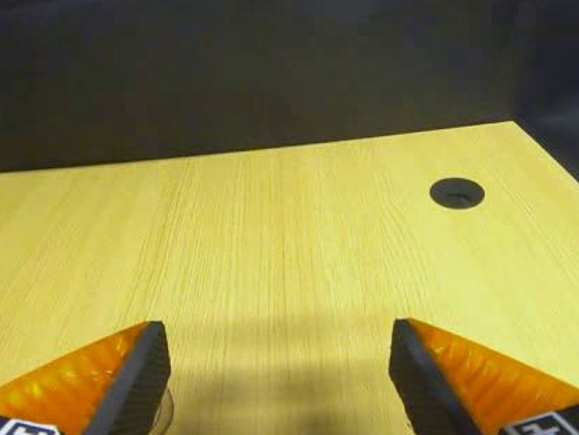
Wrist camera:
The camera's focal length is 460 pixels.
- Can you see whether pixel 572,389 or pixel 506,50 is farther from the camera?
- Pixel 506,50
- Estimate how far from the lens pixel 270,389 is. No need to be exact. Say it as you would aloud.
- Twenty-seven centimetres
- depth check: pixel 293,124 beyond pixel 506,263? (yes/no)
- Yes
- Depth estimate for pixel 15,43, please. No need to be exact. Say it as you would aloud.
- Thirty-seven centimetres
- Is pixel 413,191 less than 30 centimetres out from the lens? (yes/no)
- No
